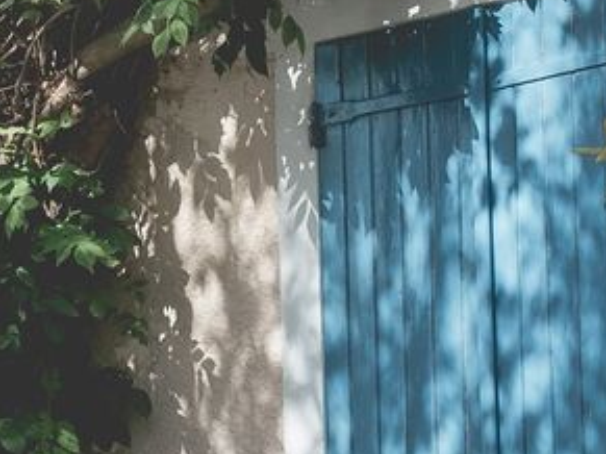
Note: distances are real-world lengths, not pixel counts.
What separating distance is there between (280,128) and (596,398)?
1.45 m

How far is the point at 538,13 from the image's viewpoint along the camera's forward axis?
802cm

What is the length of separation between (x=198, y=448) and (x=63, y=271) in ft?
2.23

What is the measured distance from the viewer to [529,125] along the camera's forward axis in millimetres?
7977

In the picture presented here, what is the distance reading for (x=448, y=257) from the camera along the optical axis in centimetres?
811

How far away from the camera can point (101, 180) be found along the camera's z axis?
355 inches

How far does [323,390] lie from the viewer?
27.5 ft

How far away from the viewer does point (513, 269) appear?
7.95 meters

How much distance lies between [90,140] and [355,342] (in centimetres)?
123

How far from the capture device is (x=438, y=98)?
8.21m

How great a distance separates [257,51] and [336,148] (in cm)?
36

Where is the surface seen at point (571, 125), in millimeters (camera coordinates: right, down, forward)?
(721, -271, 7871)

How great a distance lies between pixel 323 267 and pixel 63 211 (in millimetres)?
925

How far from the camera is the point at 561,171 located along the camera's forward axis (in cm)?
788

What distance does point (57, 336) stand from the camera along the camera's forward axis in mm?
8704

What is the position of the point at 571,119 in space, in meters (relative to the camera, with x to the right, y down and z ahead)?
(0.72, -0.29, 7.87)

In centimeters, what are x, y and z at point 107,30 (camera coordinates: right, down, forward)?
(-59, -60, 893)

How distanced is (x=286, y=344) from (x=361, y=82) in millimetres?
788
